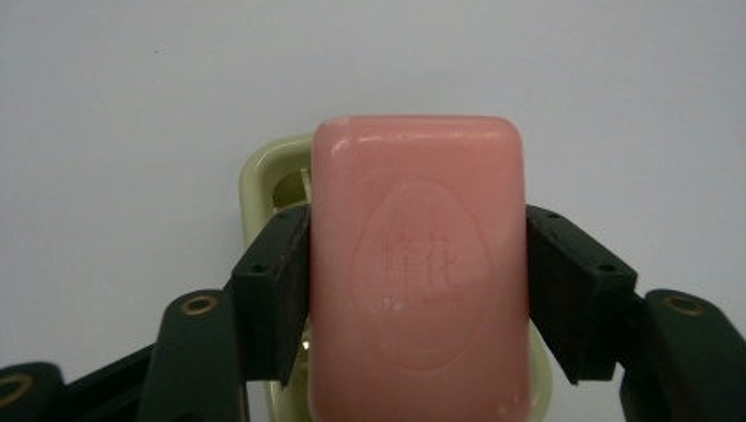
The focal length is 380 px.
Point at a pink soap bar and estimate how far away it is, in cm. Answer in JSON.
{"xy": [417, 357], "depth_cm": 7.8}
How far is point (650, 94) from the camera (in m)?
0.21
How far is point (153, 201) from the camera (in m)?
0.17
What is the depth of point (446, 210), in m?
0.08
